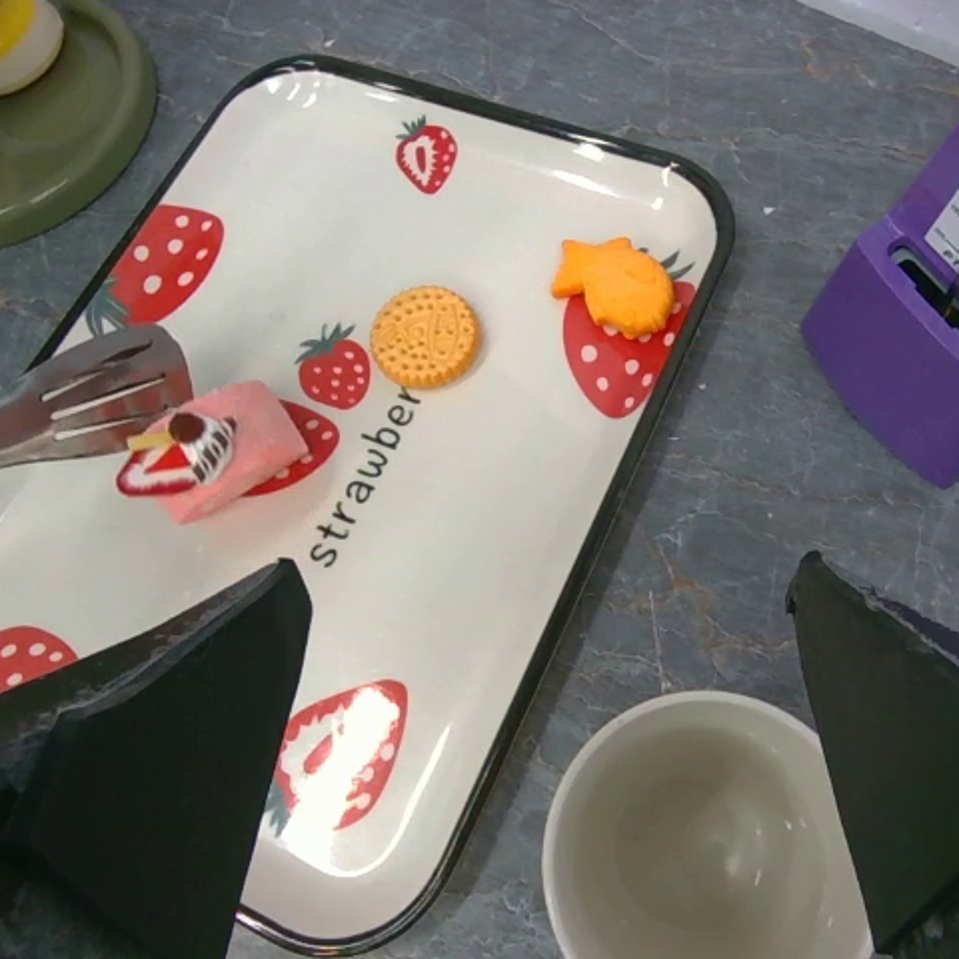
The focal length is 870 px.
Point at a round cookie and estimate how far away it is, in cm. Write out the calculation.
Position in the image: (422, 338)
Endpoints: (370, 336), (478, 336)
Size in pixels = 478 - 370 = 108 px
Physical size: about 4.8 cm
Depth = focal length * physical size / size in pixels = 870 * 4.8 / 108 = 38.7 cm
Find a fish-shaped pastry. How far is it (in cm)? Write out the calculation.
Position in the image: (612, 270)
Endpoints: (594, 315), (637, 248)
Size in pixels = sqrt((637 - 594)^2 + (315 - 248)^2) = 80 px
Physical size: about 3.4 cm
Depth = focal length * physical size / size in pixels = 870 * 3.4 / 80 = 37.0 cm
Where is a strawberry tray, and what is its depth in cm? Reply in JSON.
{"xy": [364, 184], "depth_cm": 41.8}
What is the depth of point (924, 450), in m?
0.332
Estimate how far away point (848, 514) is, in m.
0.341
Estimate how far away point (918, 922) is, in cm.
10.0
